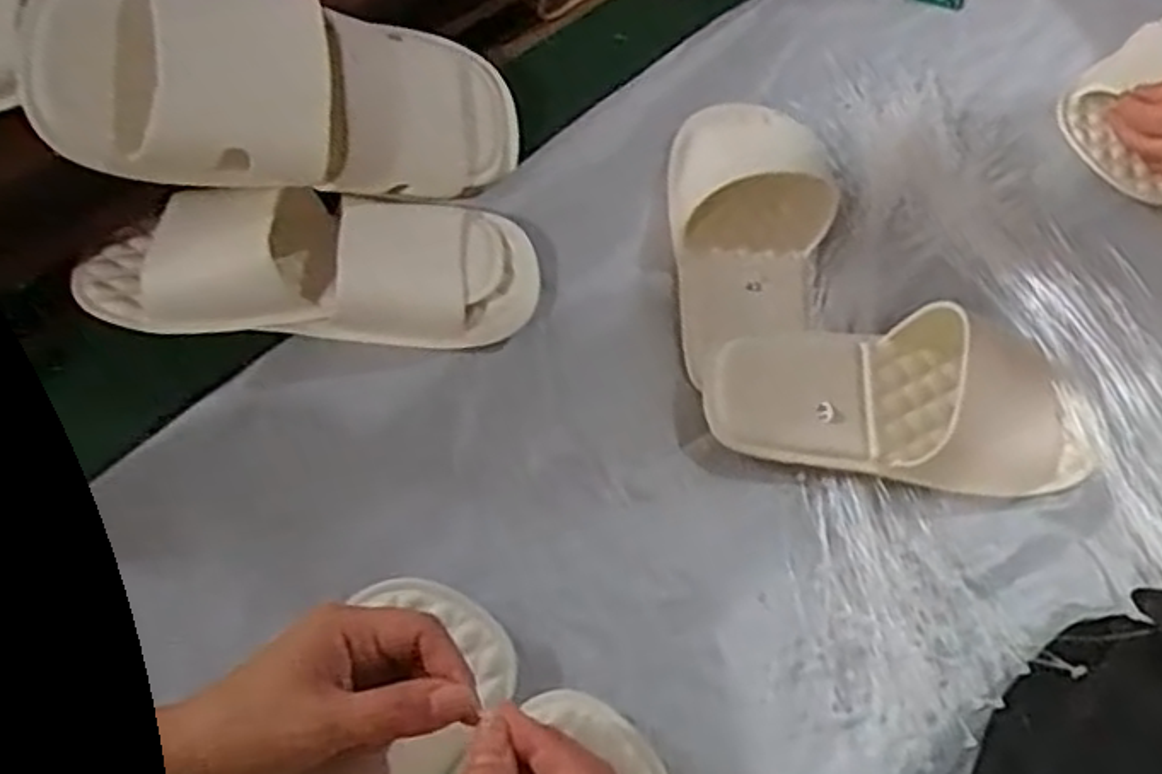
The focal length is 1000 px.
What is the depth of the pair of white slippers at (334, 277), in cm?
59.5
